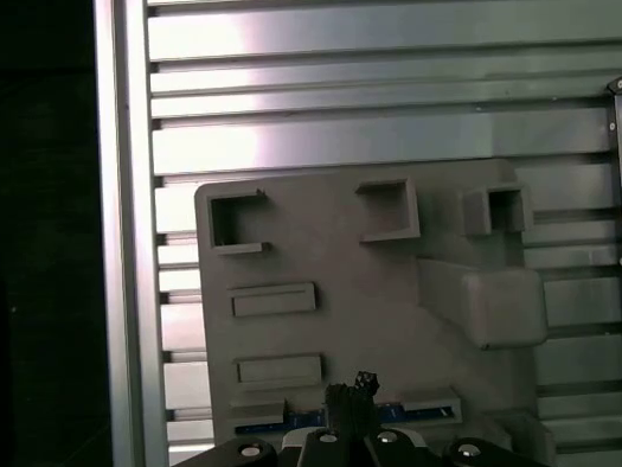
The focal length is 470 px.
Check the photo: how much farther is point column 32, row 46 than the grey fixture plate seen at column 333, row 251 in inches? No need to be exact. Digits only.
31

How far off is point column 69, row 57 from whoever took this picture in inches? No need to be exact. Digits only.
44

how far away is point column 293, row 199 from the camera in this shot
(in inches) No need to be exact. Digits only.
12

Tell me how far into the scene point column 183, row 322 sits, measured from the camera. (in inches) No need to be exact. Digits only.
13

Based on this photo, what's the distance between point column 69, row 57 and the grey fixture plate seen at column 333, row 251 in inches? No need to be exact. Digits only.
42

Tell me the distance from the viewpoint to point column 206, row 87. (in inches) No need to be exact. Digits only.
13

Could you estimate how far point column 393, row 256 is from the camera in inches? No need to be exact. Digits only.
12

Work out how far point column 126, row 23 is from the camera's viewpoint. (in inches) No need to be exact. Digits only.
13

